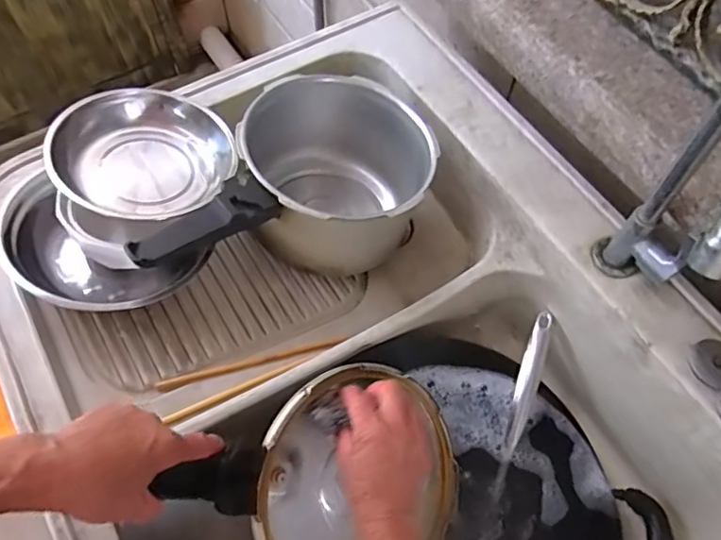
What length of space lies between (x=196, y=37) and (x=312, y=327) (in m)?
1.481

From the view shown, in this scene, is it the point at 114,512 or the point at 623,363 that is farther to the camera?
the point at 623,363

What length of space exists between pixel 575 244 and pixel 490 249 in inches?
3.89

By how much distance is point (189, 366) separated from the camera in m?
0.577

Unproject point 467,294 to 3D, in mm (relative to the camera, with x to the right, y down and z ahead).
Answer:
(121, 27, 643)

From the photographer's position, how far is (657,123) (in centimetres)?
51.6

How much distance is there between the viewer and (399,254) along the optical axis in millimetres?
724

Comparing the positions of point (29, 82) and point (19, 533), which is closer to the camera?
point (19, 533)

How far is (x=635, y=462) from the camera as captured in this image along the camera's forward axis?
2.047 feet

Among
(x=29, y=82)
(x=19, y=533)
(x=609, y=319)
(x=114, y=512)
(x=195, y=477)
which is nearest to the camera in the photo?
(x=114, y=512)

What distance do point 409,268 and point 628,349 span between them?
0.270 m

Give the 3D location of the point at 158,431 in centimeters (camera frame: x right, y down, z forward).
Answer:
(-14.8, 11.8, 41.5)

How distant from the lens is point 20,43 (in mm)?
1479

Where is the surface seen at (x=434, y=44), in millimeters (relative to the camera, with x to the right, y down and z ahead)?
(95, -291, 735)

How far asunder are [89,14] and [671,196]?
5.076 ft

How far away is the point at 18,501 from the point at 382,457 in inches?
9.98

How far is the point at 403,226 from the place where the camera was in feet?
2.191

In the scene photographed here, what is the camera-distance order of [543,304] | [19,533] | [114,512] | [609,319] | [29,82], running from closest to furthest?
1. [114,512]
2. [609,319]
3. [543,304]
4. [19,533]
5. [29,82]

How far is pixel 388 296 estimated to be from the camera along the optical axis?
689 millimetres

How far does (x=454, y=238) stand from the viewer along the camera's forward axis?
29.24 inches

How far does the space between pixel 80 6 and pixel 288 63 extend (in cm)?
108.5

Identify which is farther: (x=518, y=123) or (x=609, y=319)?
(x=518, y=123)

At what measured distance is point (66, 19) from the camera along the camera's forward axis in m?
1.492
